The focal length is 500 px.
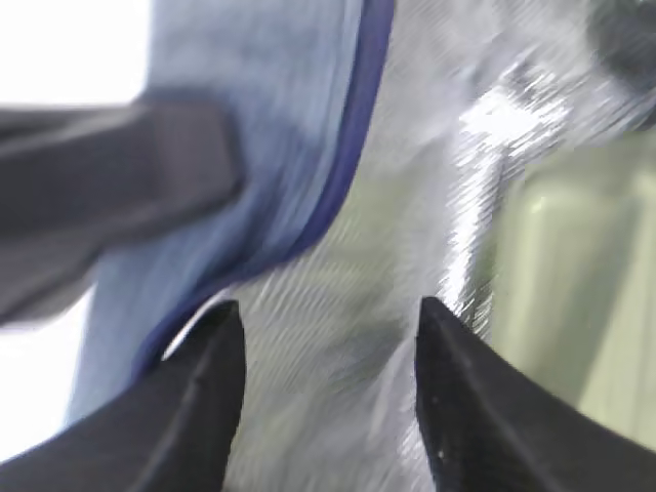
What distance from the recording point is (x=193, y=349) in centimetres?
9.3

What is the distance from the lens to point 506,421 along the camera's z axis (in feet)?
0.232

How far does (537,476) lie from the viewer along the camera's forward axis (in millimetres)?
57

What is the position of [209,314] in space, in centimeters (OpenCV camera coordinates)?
(-2.6, 1.8, 10.7)

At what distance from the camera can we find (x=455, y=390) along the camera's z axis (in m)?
0.087

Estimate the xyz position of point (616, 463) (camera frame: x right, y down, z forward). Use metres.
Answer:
(0.034, 0.028, 0.060)

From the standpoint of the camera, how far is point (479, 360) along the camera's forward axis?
0.089 m

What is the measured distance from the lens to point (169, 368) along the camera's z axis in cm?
8.6

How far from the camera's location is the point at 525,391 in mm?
80

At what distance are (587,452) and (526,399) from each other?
0.049 feet

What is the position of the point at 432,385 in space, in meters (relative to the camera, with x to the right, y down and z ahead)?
(0.021, 0.032, 0.102)

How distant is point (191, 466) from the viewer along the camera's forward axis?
0.079 m

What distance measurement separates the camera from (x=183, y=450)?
75 millimetres
